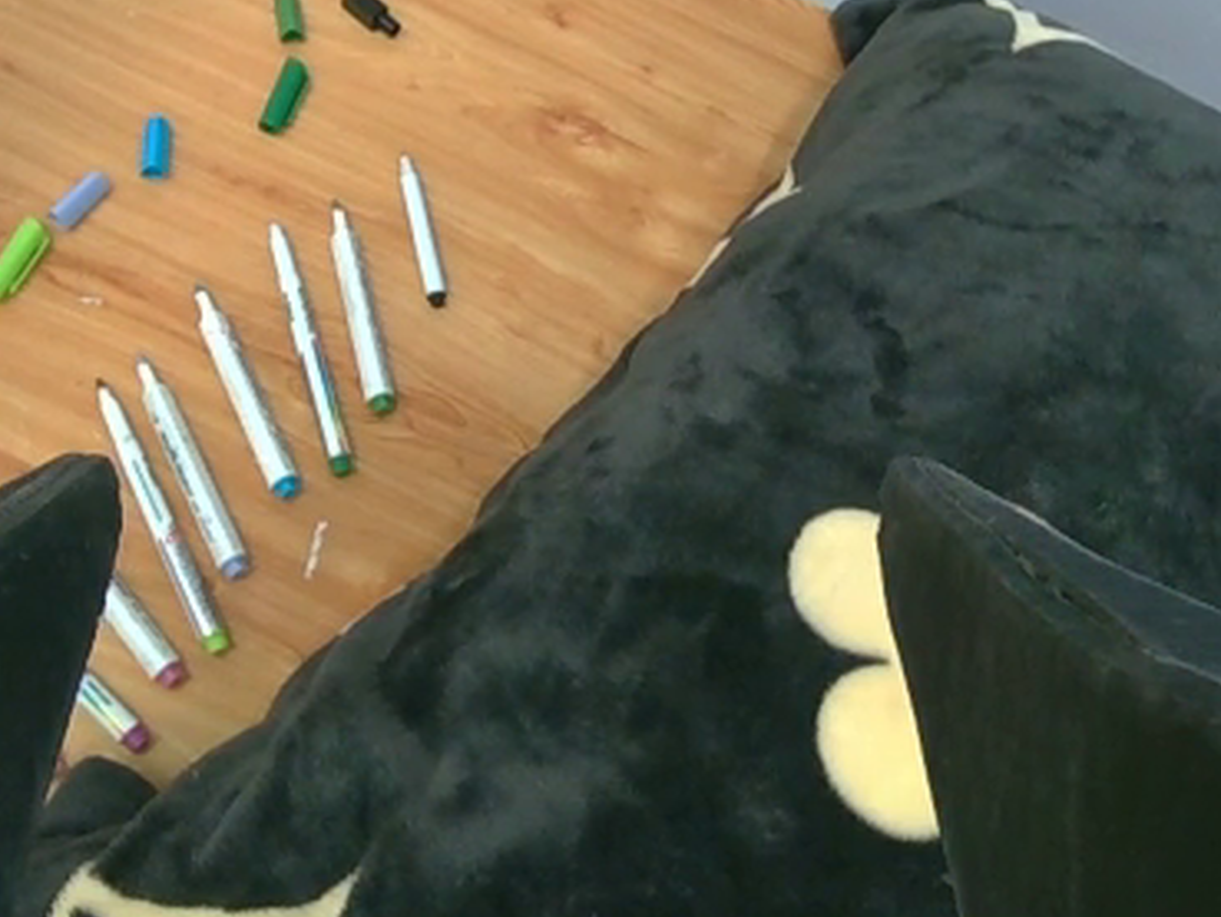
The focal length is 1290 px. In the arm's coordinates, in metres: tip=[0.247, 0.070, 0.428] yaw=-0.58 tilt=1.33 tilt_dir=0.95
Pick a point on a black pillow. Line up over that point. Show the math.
Black pillow: at (570, 845)
Where the gripper would land: (363, 779)
Error right in the image ≈ 0.056 m
Error up in the image ≈ -0.020 m
Image right, in the arm's axes = (cos(yaw), sin(yaw)) = (cos(-0.58), sin(-0.58)) = (0.836, -0.548)
Image up, in the arm's axes = (-sin(yaw), cos(yaw)) = (0.548, 0.836)
Move = error right × image right + error up × image up = 0.056 × (0.836, -0.548) + (-0.020) × (0.548, 0.836) = (0.036, -0.047) m
Goal = tip + move = (0.247, 0.070) + (0.036, -0.047) = (0.283, 0.023) m
Length of the move = √(0.036² + (-0.047)²) = 0.059 m
Lined up to begin with (within 0.02 m)? 0.059 ≥ 0.02, so no
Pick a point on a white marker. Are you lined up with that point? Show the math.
White marker: at (150, 498)
Where the gripper would land: (363, 779)
Error right in the image ≈ -0.091 m
Error up in the image ≈ 0.130 m
Image right, in the arm's axes = (cos(yaw), sin(yaw)) = (cos(-0.58), sin(-0.58)) = (0.836, -0.548)
Image up, in the arm's axes = (-sin(yaw), cos(yaw)) = (0.548, 0.836)
Move = error right × image right + error up × image up = -0.091 × (0.836, -0.548) + 0.130 × (0.548, 0.836) = (-0.005, 0.159) m
Goal = tip + move = (0.247, 0.070) + (-0.005, 0.159) = (0.242, 0.229) m
Length of the move = √((-0.005)² + 0.159²) = 0.159 m
Lined up (within 0.02 m)? 0.159 ≥ 0.02, so no
